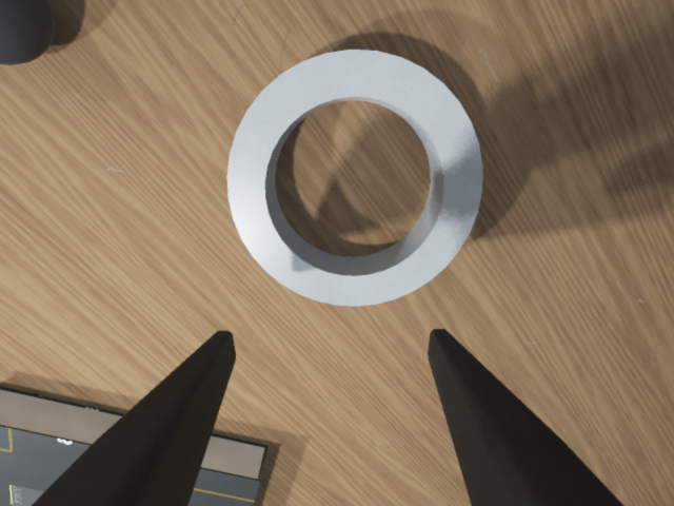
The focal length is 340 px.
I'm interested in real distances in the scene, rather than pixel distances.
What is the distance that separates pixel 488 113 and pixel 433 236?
6.2cm

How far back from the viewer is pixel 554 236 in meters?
0.176

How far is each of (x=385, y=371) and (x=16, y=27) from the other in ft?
0.743

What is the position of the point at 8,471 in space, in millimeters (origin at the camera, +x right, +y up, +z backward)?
(-200, -133, -209)

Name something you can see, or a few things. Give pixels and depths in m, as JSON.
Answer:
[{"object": "book", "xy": [72, 427], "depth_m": 0.208}]

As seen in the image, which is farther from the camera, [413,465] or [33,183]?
[413,465]

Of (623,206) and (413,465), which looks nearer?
(623,206)

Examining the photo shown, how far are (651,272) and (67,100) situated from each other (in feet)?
0.991

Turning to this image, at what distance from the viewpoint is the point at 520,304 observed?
0.625 feet

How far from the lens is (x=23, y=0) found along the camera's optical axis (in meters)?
0.122

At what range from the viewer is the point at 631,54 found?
14.7 centimetres

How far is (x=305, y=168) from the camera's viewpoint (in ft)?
0.544

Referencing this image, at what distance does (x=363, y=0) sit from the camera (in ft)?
0.464

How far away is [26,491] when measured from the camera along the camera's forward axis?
0.215 m

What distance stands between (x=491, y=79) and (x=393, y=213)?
2.84 inches

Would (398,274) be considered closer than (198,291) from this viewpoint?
Yes

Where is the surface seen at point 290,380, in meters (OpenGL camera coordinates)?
(-0.029, -0.078, -0.212)

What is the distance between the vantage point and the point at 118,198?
0.172 m
